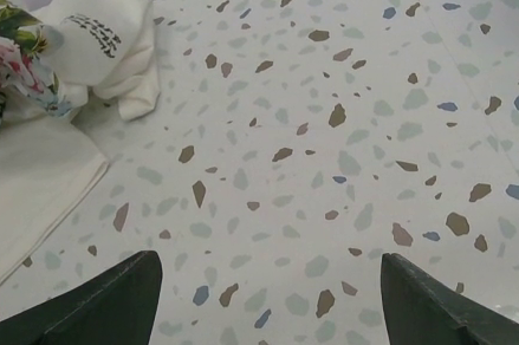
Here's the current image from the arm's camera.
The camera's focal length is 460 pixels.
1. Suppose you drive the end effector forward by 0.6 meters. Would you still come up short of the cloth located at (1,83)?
Nope.
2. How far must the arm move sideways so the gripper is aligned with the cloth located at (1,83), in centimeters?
Left: 23.4 centimeters.
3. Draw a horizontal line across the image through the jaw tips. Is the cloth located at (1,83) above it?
Yep.
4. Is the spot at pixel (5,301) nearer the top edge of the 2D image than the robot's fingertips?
Nope.
